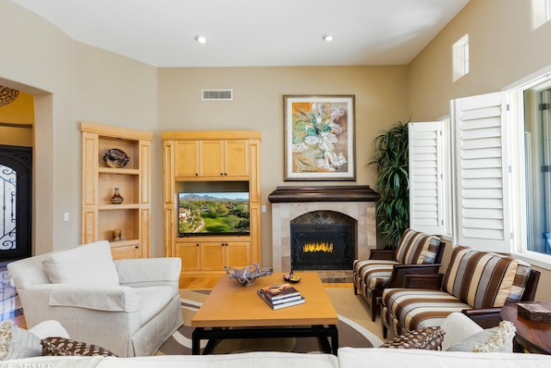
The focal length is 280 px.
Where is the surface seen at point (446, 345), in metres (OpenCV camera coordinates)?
(0.74, 0.70, 1.19)

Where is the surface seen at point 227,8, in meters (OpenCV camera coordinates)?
(-0.56, -2.08, 3.42)

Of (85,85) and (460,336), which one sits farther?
(85,85)

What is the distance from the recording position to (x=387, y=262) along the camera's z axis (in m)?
3.39

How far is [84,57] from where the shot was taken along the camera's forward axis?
429 centimetres

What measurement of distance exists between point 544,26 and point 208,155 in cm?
416

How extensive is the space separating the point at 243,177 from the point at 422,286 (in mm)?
3008

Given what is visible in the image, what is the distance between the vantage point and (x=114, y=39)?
163 inches

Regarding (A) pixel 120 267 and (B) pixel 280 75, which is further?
(B) pixel 280 75

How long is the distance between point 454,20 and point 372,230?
3.08 m

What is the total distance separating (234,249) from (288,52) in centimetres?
324

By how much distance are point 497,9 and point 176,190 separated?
4.76m

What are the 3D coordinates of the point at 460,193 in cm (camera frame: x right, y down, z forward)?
(197, 10, 295)

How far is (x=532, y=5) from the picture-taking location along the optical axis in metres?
2.40

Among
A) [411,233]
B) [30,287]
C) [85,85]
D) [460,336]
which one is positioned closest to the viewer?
[460,336]

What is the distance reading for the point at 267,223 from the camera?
4.86 metres

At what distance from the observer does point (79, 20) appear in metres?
3.71

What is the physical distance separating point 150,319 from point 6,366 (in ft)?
5.50

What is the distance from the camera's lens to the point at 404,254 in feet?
10.5

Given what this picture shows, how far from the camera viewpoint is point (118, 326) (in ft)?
6.79

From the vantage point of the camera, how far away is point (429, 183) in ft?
13.0

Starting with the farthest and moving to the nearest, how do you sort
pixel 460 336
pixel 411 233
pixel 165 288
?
pixel 411 233, pixel 165 288, pixel 460 336

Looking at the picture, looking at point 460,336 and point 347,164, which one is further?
point 347,164
